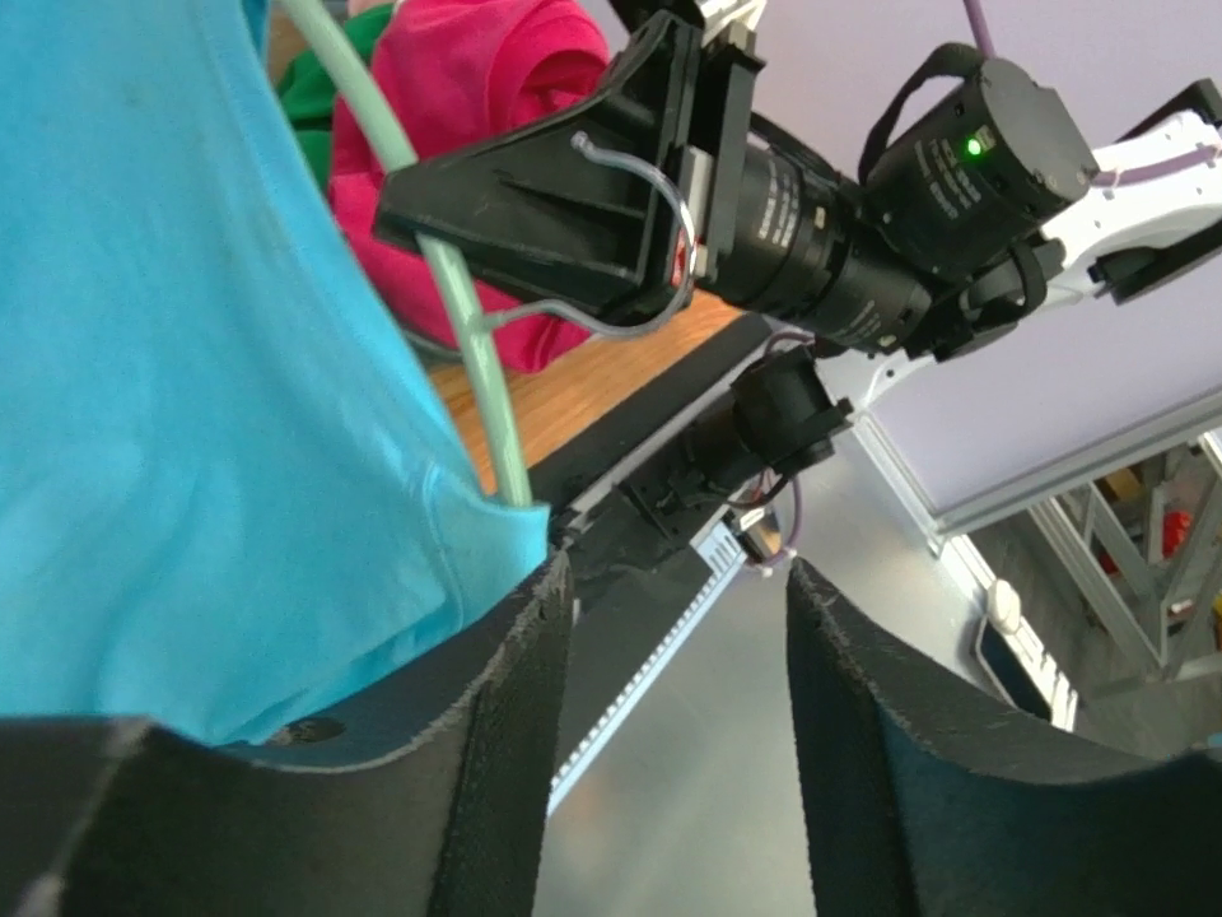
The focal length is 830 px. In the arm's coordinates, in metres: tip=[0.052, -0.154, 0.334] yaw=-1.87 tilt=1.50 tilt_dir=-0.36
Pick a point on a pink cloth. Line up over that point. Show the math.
Pink cloth: pixel (481, 61)
Spot straight below the gripper: (181, 826)
Offset right in the picture ≈ -0.016 m, ignoring height (the point only appears right of the landing spot because of the viewpoint)
Offset up in the picture ≈ 0.336 m
Picture right, in the arm's axes = (cos(yaw), sin(yaw)) = (cos(-1.87), sin(-1.87)) = (-0.295, -0.956)
Picture up, in the arm's axes = (-sin(yaw), cos(yaw)) = (0.956, -0.295)
Move = offset right · picture right + offset up · picture up = -0.016 · (-0.295, -0.956) + 0.336 · (0.956, -0.295) = (0.326, -0.084) m
New position = tip + move = (0.052, -0.154) + (0.326, -0.084) = (0.378, -0.238) m
Distance to move = √(0.326² + (-0.084)²) = 0.337 m
Lined up before the move (within 0.02 m)? 0.337 ≥ 0.02, so no
